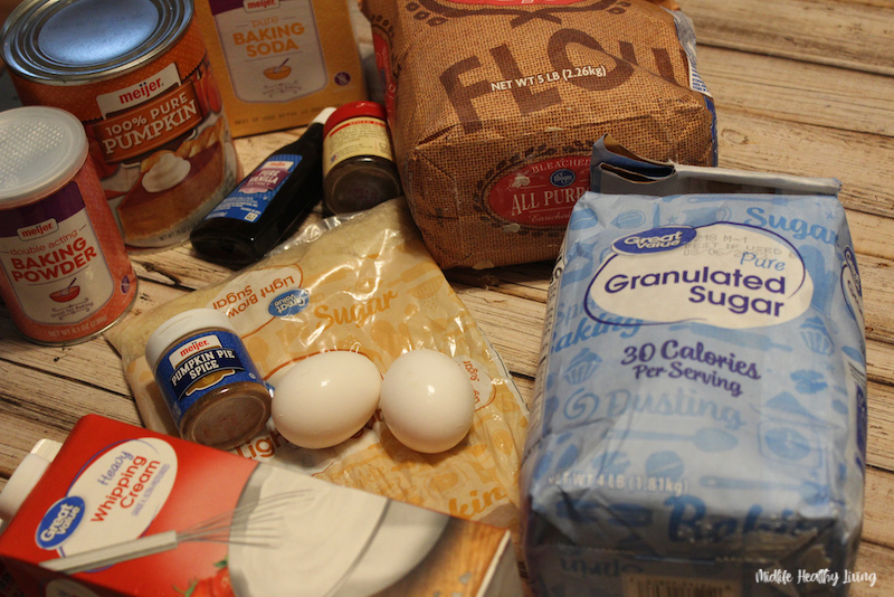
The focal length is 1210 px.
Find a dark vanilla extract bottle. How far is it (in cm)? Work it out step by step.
Position in the image: (266, 202)
Endpoints: (209, 261), (333, 109)
Apparent span = sqrt((333 - 209)^2 + (261 - 109)^2) = 196 px
Actual span: about 11.0 cm
Depth = focal length * actual span / apparent span = 1210 * 11.0 / 196 = 67.9 cm
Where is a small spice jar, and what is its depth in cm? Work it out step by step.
Position in the image: (208, 379)
Endpoints: (173, 316), (244, 441)
Apparent span = sqrt((244 - 173)^2 + (441 - 316)^2) = 144 px
Actual span: about 6.6 cm
Depth = focal length * actual span / apparent span = 1210 * 6.6 / 144 = 55.5 cm
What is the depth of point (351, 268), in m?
0.643
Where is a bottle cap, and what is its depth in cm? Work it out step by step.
Position in the image: (181, 330)
Endpoints: (146, 349), (220, 312)
Apparent span = sqrt((220 - 146)^2 + (349 - 312)^2) = 83 px
Actual span: about 3.9 cm
Depth = focal length * actual span / apparent span = 1210 * 3.9 / 83 = 56.9 cm
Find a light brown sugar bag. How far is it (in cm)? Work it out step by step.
Position in the image: (369, 321)
Endpoints: (218, 284), (520, 452)
Apparent span = sqrt((520 - 218)^2 + (452 - 284)^2) = 346 px
Actual span: about 17.7 cm
Depth = focal length * actual span / apparent span = 1210 * 17.7 / 346 = 61.9 cm
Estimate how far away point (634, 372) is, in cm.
47.7
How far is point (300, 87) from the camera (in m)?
0.740
